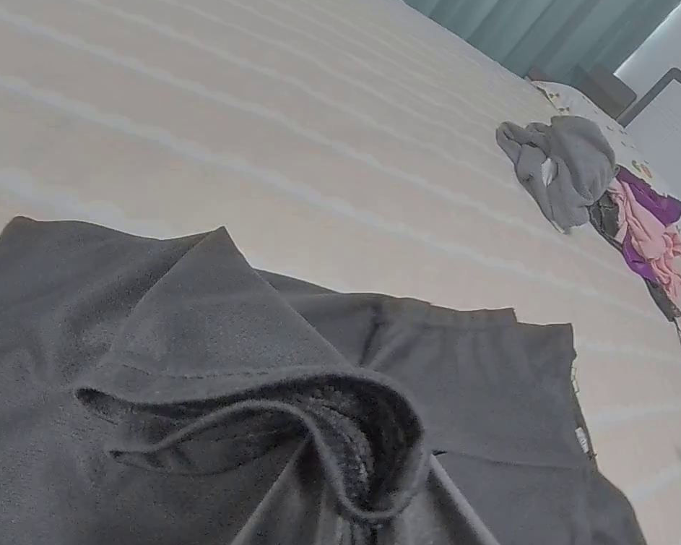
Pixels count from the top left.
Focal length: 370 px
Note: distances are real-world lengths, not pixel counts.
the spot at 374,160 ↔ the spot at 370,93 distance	141 millimeters
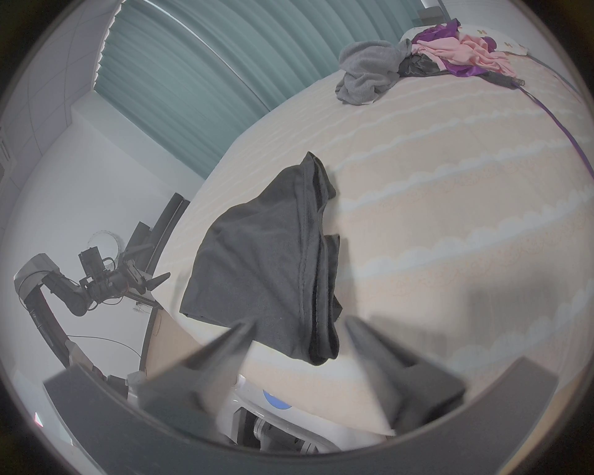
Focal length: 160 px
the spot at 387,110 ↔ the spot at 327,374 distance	362 millimeters
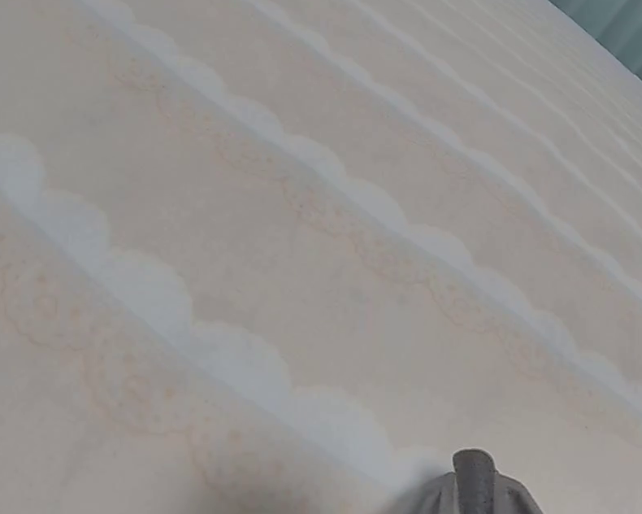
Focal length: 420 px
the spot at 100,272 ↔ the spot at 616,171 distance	344 millimeters
